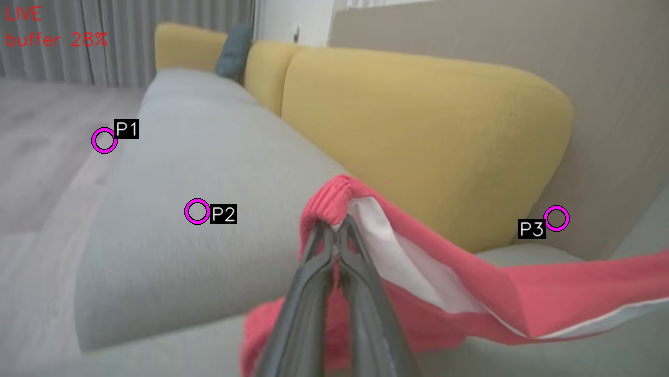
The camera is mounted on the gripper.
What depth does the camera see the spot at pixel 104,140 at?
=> around 54.5 in
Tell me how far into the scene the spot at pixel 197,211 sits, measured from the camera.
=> around 15.4 in
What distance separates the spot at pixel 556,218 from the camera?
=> around 24.4 in
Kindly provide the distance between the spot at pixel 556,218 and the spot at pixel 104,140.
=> around 80.1 in
